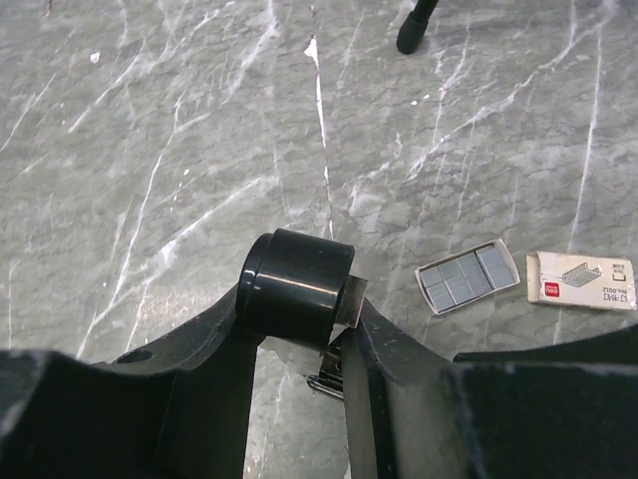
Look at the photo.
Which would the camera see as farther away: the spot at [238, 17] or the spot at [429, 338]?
the spot at [238, 17]
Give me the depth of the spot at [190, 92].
roughly 30.0cm
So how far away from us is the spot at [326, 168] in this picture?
roughly 27.6cm
